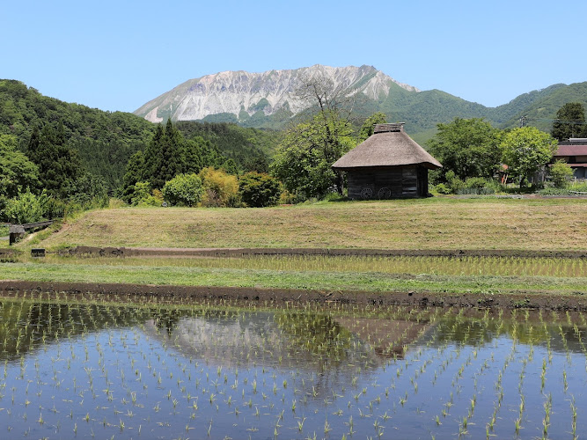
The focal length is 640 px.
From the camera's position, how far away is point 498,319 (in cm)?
1447

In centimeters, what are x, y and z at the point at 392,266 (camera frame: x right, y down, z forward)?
(361, 169, 2359)

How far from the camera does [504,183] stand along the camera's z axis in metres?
62.1

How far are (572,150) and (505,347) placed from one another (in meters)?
70.5

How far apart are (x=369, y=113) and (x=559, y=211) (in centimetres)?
3703

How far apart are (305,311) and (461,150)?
152 ft

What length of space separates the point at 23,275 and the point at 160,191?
53.4 m

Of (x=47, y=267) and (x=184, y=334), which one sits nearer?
(x=184, y=334)

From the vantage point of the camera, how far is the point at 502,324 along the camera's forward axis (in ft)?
45.5

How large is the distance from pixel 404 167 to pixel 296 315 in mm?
30762

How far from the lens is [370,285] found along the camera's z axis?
57.9ft

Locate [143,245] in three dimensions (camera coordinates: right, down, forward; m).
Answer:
(-7.84, 1.35, 33.61)

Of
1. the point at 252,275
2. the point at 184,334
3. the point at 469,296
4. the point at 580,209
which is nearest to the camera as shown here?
the point at 184,334

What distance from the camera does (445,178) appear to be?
201 ft

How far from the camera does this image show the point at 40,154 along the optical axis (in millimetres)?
74060

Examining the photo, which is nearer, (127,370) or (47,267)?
(127,370)

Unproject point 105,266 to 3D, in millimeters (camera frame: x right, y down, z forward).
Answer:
(-6790, 1666, 23248)

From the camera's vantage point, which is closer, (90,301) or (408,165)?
(90,301)

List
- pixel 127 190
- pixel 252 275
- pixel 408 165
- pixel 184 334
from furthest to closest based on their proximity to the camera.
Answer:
pixel 127 190 → pixel 408 165 → pixel 252 275 → pixel 184 334

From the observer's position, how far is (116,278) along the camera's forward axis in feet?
64.6

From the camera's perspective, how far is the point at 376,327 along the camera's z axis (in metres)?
13.6

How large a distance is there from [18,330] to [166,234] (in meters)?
22.8

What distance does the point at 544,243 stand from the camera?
29.6 meters
